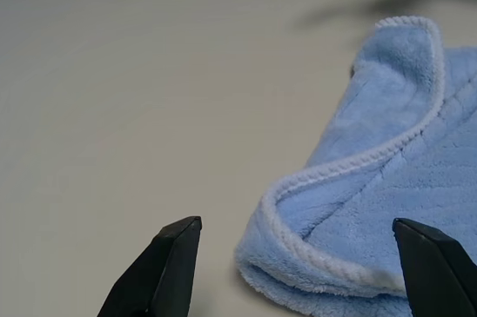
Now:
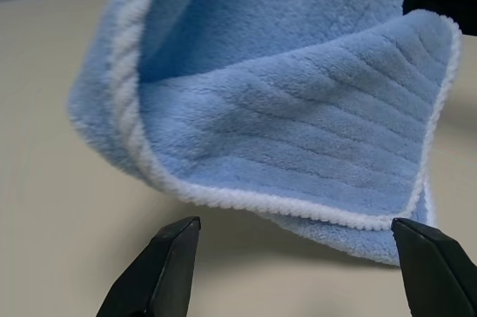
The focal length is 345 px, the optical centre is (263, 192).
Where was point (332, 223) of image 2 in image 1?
moved
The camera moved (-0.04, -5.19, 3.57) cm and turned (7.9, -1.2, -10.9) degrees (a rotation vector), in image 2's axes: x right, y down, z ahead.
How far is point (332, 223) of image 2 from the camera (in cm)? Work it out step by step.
Match in image 1: it moved, so can't triangulate
Estimated depth ≈ 18.9 cm
